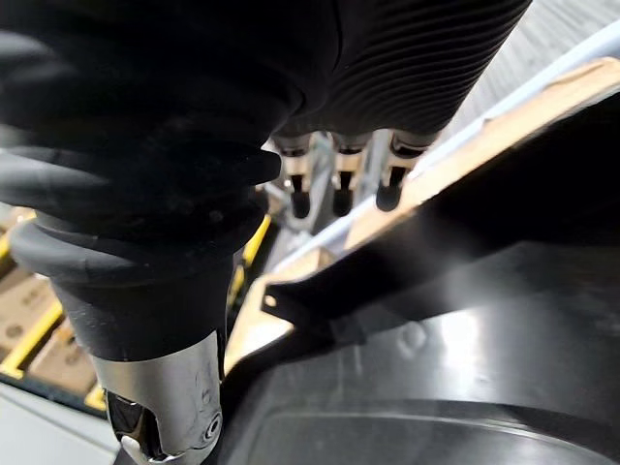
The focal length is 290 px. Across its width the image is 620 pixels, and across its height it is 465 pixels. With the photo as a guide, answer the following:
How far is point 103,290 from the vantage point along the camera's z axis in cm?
5.4

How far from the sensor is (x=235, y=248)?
0.198 ft

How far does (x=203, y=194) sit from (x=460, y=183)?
4.26 inches

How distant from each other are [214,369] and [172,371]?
12 millimetres

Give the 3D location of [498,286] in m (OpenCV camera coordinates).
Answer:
(0.077, 0.016, 0.115)

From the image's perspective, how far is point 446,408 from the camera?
104 mm

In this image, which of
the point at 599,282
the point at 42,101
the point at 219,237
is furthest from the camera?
the point at 599,282

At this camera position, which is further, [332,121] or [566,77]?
[566,77]

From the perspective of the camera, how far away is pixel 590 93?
3.70 inches

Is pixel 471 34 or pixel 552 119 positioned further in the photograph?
pixel 552 119

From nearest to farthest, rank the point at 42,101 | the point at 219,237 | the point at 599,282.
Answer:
the point at 42,101
the point at 219,237
the point at 599,282

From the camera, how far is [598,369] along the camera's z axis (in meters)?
0.079

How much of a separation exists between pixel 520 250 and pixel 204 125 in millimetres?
125

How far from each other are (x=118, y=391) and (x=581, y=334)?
0.128 m

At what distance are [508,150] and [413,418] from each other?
0.348 feet

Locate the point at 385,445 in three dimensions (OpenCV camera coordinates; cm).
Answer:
(3.1, 7.6, 11.2)

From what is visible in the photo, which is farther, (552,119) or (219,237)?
(552,119)

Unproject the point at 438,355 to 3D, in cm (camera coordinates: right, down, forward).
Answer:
(5.4, 4.4, 11.8)

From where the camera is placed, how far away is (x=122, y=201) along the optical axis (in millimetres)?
44

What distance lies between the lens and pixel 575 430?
76 mm

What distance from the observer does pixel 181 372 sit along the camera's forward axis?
69 millimetres

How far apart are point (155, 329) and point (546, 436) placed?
0.349 feet

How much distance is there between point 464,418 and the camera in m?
0.098
